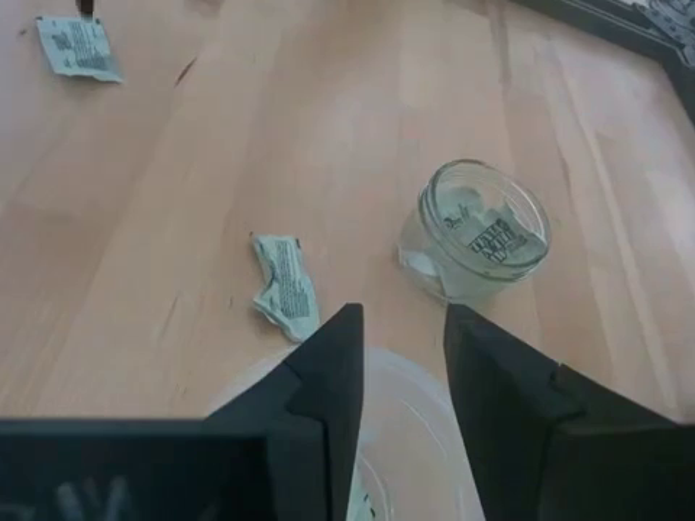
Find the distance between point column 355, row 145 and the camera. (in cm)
31.3 cm.

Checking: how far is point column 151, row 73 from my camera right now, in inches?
11.4 in.

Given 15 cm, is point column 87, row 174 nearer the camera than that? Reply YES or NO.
NO.

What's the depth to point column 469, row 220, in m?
0.243 m.

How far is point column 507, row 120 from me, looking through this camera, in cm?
38.7 cm.

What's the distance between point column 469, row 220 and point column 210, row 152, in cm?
15.0 cm.

